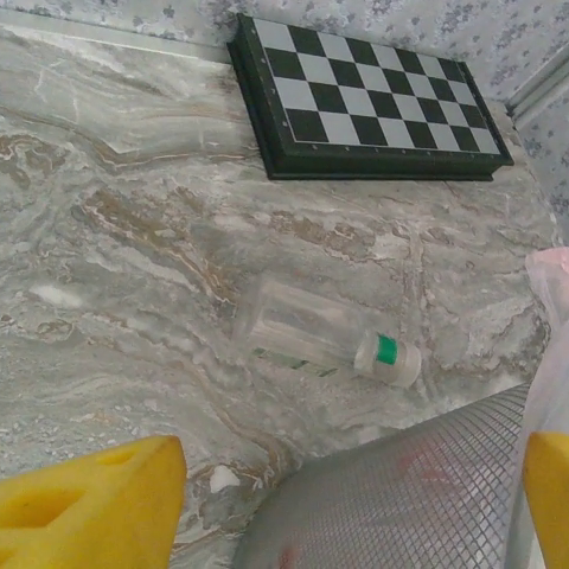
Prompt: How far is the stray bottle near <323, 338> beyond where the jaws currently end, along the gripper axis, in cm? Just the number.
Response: 29.7

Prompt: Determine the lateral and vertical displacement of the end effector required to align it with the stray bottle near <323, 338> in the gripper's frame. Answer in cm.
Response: left: 2.6; down: 15.7

